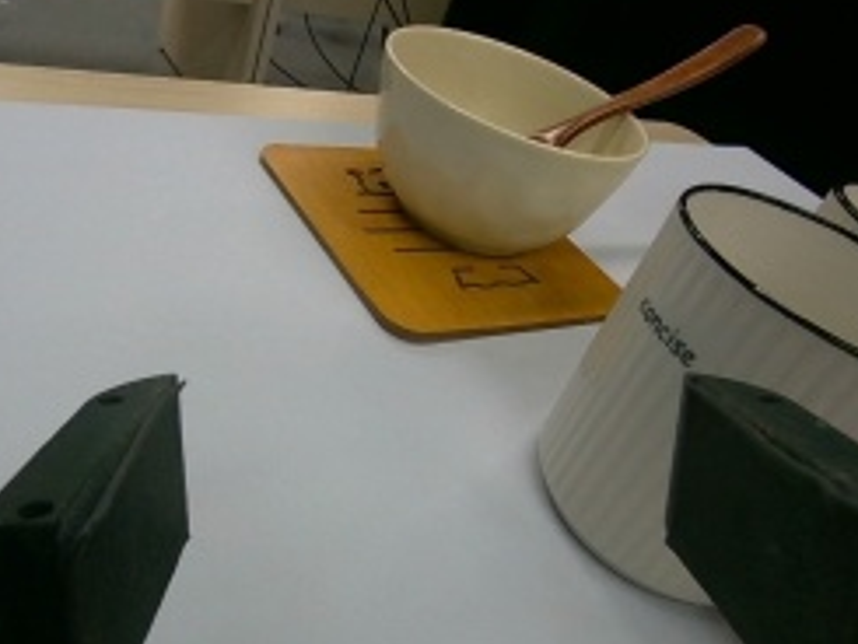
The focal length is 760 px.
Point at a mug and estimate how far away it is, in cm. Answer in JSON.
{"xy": [768, 302], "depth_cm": 16.9}
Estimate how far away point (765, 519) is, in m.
0.082
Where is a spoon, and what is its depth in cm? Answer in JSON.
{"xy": [740, 40], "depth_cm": 34.6}
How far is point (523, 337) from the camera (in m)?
0.306
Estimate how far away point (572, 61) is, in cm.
144.9
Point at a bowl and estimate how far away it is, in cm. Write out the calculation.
Pixel: (499, 190)
Opposite edges: (378, 92), (600, 203)
Apparent size = √((600 - 378)² + (203 - 92)²) = 248 px
Actual size ≈ 10.2 cm
Depth = focal length · actual size / apparent size = 760 · 10.2 / 248 = 31.3 cm
